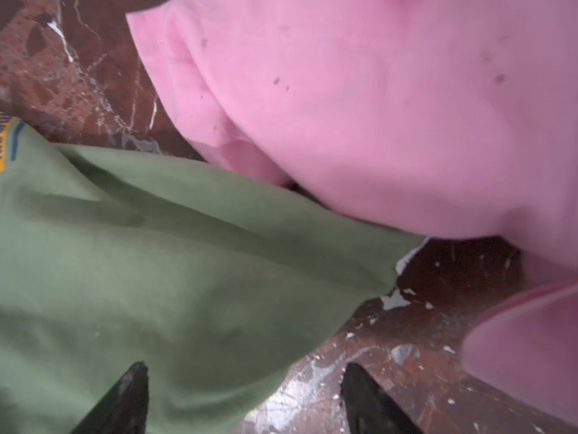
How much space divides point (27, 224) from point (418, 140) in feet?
0.55

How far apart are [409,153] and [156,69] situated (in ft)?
0.41

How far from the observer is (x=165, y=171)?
12.0 cm

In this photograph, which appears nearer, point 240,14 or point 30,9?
point 240,14

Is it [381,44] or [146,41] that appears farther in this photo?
[146,41]

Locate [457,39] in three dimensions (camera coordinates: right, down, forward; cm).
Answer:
(4.8, -4.9, 9.2)

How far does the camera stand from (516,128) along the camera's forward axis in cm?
8.7

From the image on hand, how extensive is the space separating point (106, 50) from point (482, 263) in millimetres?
214

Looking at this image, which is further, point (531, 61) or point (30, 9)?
point (30, 9)

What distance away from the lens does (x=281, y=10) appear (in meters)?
0.12

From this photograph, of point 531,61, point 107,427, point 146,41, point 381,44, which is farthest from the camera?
point 146,41

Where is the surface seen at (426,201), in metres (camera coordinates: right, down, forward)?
(0.043, -0.005, 0.099)

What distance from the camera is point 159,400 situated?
0.11 metres

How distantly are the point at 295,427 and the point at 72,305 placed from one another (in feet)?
0.40

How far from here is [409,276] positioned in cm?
13.9

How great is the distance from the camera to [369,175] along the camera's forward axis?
0.10 meters

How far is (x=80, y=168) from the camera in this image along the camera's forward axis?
5.04 inches

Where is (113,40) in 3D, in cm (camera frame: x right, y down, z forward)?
(-9.8, -9.2, 14.1)

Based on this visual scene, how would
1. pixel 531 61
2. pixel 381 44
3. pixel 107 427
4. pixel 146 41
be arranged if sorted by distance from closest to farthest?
pixel 107 427
pixel 531 61
pixel 381 44
pixel 146 41

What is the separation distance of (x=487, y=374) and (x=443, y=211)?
6.0 centimetres

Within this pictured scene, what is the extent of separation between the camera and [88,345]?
112mm

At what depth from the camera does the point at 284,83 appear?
0.12 m

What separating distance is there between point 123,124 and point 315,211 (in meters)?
0.12
